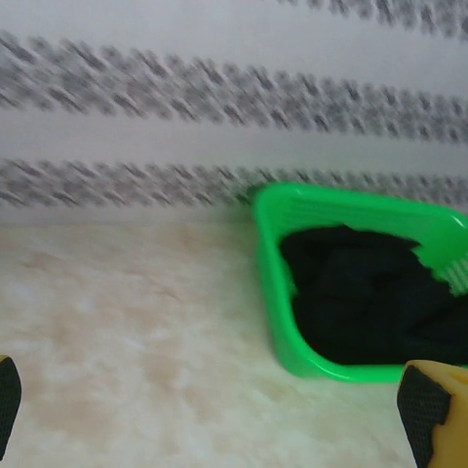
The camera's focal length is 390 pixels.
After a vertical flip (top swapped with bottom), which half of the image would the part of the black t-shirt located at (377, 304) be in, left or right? right
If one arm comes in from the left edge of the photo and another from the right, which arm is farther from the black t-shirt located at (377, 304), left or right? left
